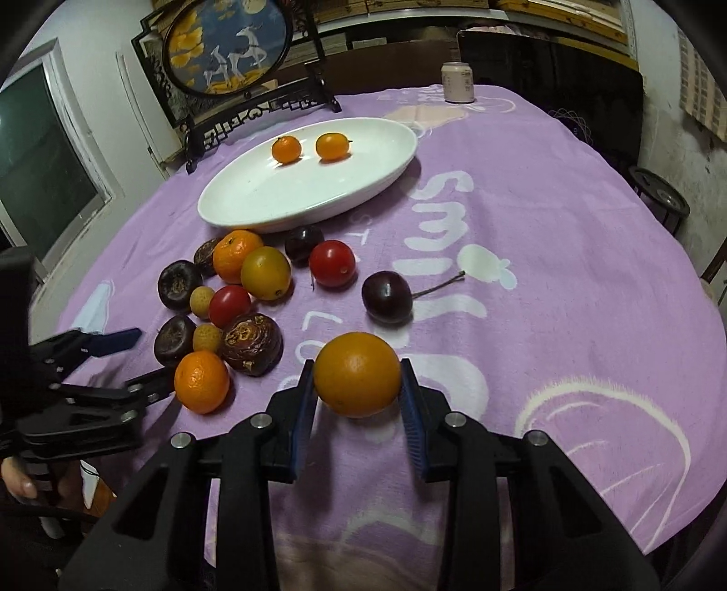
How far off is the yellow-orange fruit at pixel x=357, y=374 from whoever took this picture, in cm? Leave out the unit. 9.7
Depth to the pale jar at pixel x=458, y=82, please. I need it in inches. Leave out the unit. 15.8
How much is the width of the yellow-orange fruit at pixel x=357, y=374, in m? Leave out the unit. 0.034
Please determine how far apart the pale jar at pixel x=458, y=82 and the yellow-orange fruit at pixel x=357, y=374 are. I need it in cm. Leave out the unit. 57.5
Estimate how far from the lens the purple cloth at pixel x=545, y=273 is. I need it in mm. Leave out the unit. 154
